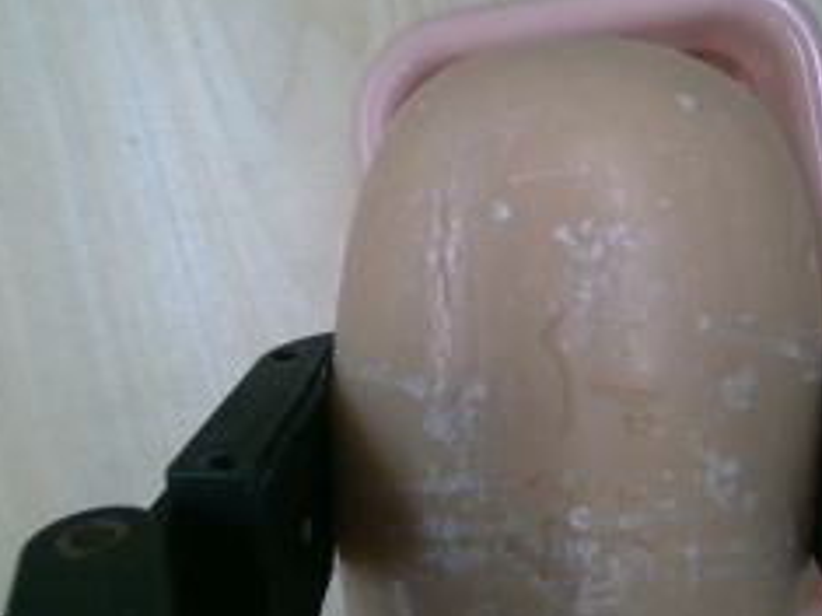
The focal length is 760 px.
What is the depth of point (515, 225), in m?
0.07
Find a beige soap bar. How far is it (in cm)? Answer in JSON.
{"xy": [575, 383], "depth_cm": 6.6}
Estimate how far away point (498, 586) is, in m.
0.07
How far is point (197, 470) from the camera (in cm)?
6.5
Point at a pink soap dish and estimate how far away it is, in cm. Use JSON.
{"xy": [802, 103], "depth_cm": 12.6}
